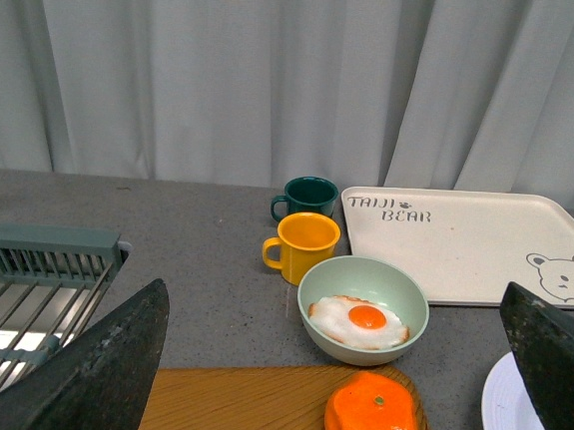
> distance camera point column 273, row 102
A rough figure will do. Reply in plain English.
I'd say 625 mm.
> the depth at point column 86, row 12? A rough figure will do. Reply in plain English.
Close to 565 mm.
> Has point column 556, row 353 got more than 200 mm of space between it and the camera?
No
